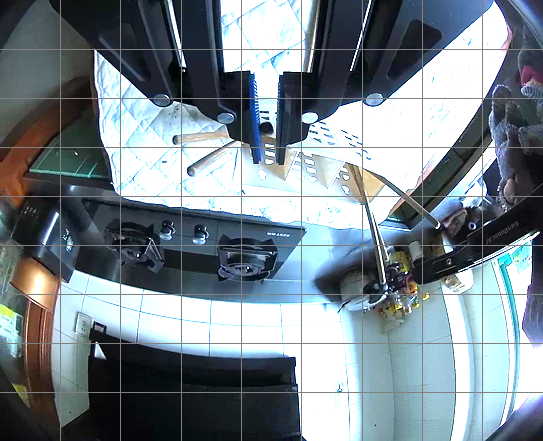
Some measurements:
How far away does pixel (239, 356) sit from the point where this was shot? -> 726 mm
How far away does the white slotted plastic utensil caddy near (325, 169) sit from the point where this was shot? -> 285 mm
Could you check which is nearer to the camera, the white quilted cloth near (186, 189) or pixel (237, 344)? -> The white quilted cloth near (186, 189)
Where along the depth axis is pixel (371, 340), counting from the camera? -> 891 mm
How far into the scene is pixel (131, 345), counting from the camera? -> 557 mm
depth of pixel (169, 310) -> 765 mm
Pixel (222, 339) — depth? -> 755 mm
